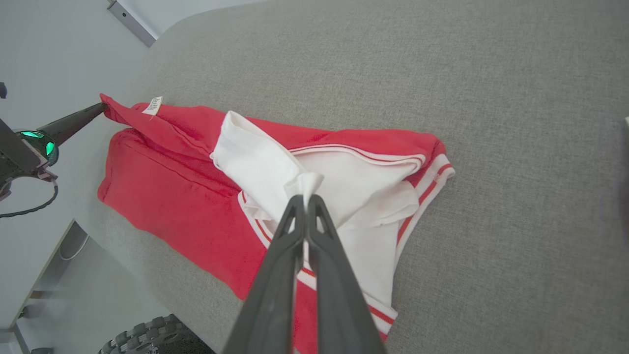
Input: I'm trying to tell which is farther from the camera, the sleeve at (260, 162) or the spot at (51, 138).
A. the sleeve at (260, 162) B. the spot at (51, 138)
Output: B. the spot at (51, 138)
